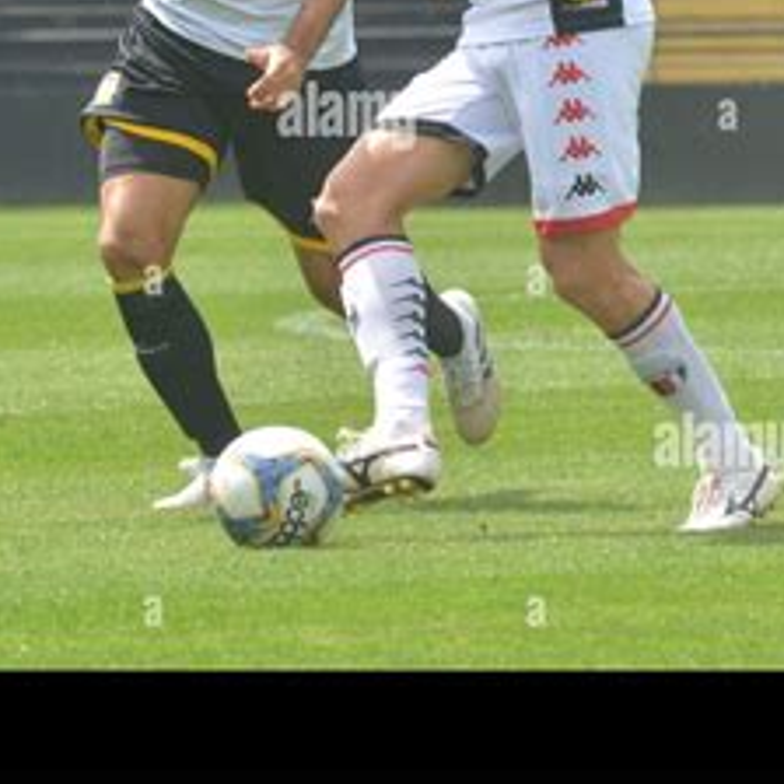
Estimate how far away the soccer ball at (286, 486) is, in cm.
992.2
